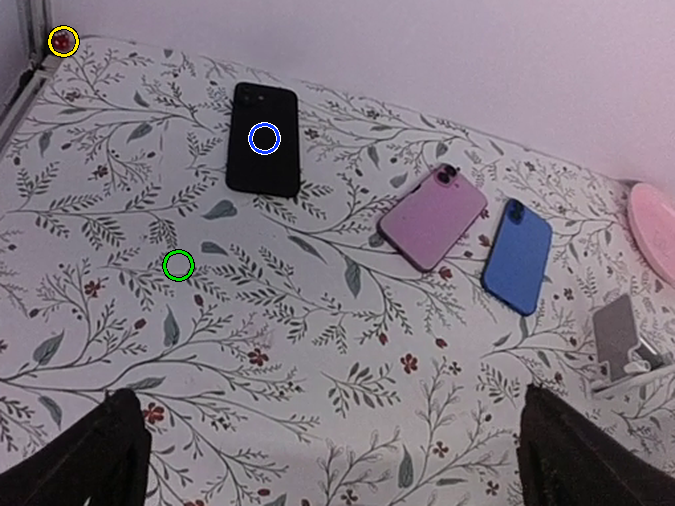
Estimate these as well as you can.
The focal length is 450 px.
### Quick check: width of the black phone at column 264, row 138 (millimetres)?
72 millimeters.

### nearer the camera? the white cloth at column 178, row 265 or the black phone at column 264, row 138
The white cloth.

